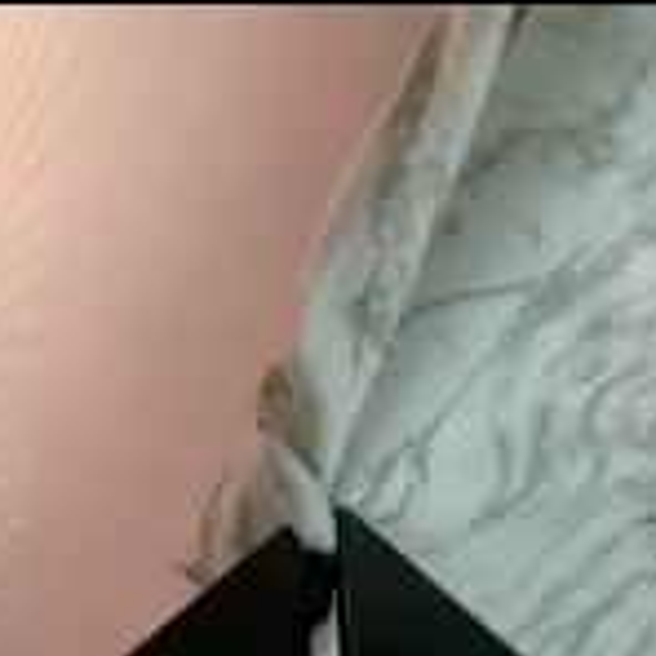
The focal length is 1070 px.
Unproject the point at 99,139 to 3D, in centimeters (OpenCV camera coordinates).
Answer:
(-4.0, -3.3, 18.6)

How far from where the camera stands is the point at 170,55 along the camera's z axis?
189 millimetres

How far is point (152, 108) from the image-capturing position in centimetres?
18.9

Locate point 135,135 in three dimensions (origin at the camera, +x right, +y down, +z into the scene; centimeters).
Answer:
(-3.4, -3.4, 18.9)

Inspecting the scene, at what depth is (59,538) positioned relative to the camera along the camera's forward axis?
0.206 m

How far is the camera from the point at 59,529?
20.5 cm

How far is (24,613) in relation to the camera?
206 millimetres

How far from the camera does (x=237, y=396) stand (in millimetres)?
224

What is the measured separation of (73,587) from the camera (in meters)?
0.212

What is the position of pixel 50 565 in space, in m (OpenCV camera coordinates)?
(-0.055, 0.047, 0.207)

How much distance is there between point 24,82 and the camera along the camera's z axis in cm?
17.4

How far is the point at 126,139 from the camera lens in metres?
0.188
